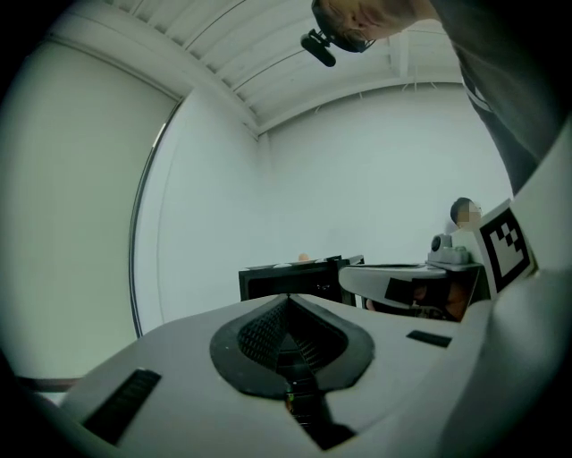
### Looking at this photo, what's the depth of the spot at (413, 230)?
84.8 cm or so.

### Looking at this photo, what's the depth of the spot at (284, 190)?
137.4 cm or so.

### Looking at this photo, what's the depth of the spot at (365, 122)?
108.4 cm or so.

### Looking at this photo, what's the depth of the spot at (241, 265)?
98.4 cm or so.

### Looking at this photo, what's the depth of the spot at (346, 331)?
5.4 cm or so.

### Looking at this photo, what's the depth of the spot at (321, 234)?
116.6 cm or so.

